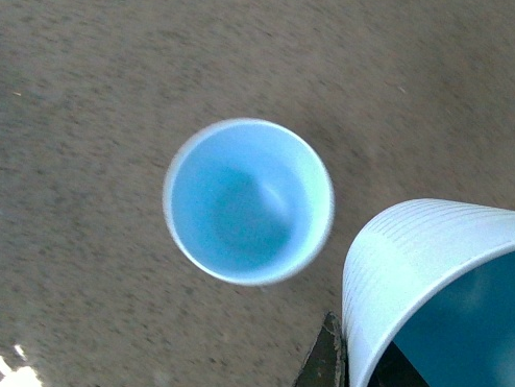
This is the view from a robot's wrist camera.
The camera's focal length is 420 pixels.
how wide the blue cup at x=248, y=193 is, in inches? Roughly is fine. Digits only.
3
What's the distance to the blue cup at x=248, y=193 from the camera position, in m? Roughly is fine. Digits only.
0.27
